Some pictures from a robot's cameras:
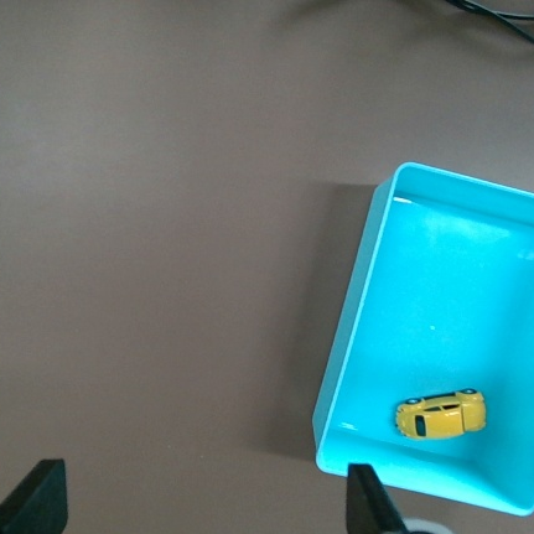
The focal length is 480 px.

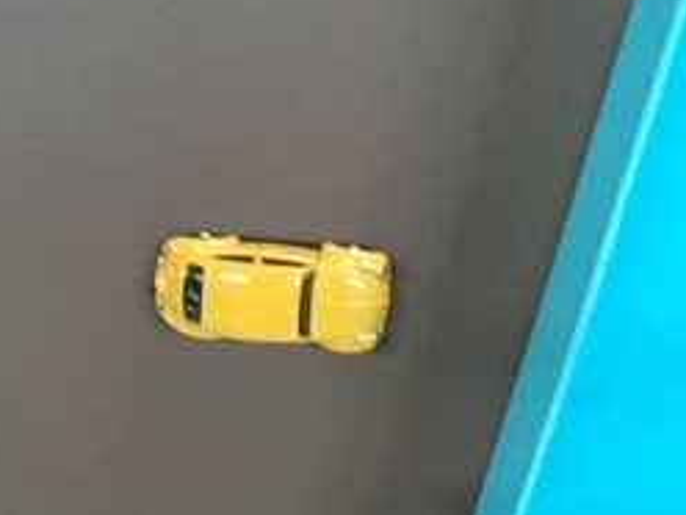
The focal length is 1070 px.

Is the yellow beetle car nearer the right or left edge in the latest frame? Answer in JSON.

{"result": "left"}

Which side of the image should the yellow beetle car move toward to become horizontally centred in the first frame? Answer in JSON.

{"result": "left"}

